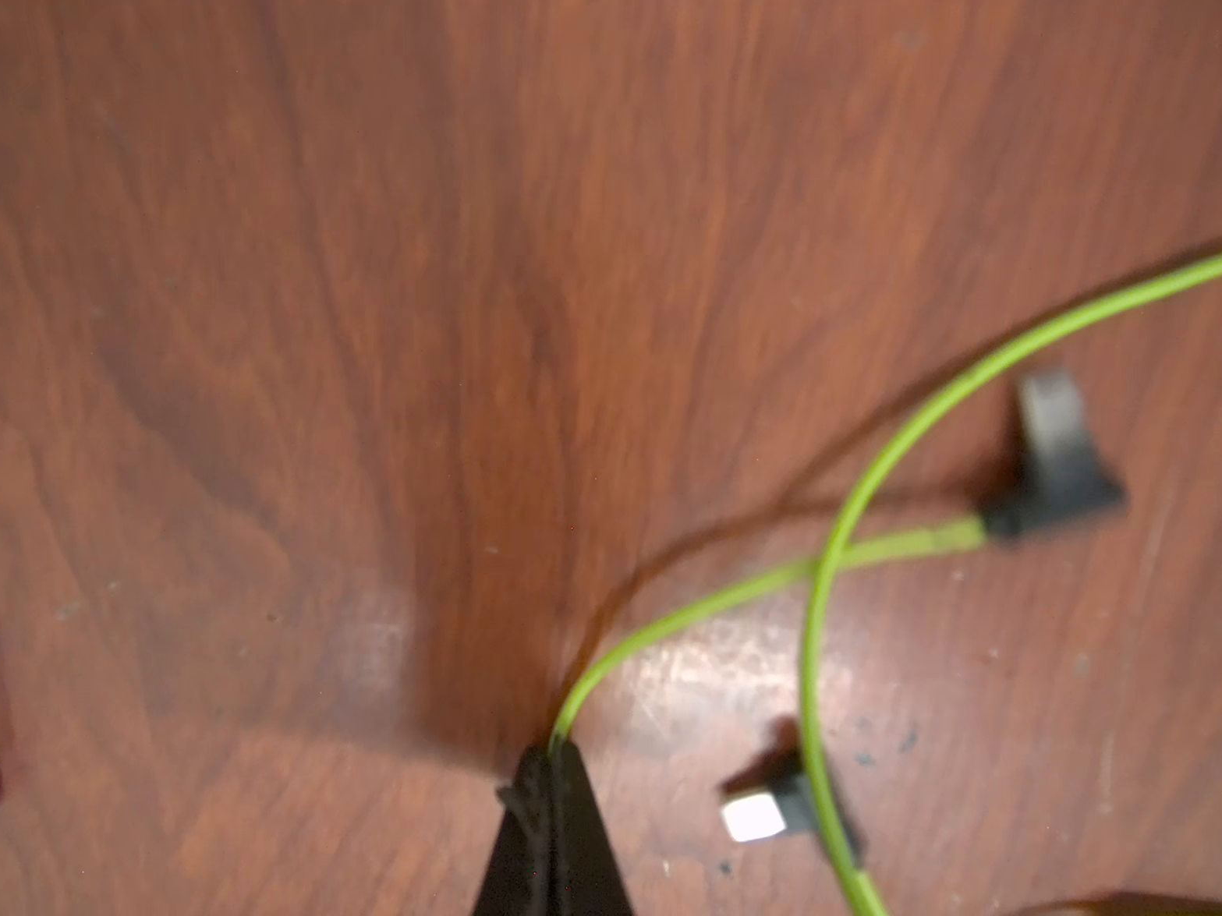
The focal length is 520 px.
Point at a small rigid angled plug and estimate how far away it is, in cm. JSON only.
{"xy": [1066, 489], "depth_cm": 7.9}
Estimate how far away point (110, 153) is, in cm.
7.0
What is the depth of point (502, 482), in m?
0.083
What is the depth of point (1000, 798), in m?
0.098
